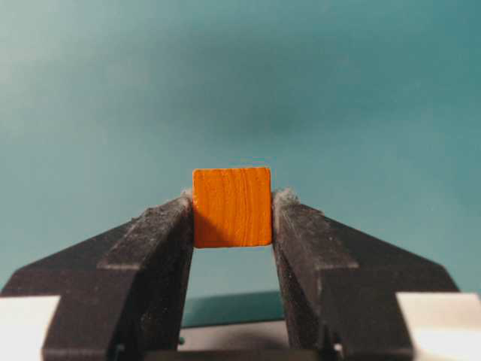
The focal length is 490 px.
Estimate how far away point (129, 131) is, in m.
0.32
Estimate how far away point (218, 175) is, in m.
0.15
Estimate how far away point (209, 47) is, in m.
0.32
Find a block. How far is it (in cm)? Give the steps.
Position in the image: (231, 208)
Edges: (193, 209), (271, 206)
Size in the image = sqrt((271 - 193)^2 + (209 - 206)^2) = 78 px
Actual size: about 2.4 cm
Depth = focal length * actual size / size in the image = 490 * 2.4 / 78 = 15.1 cm
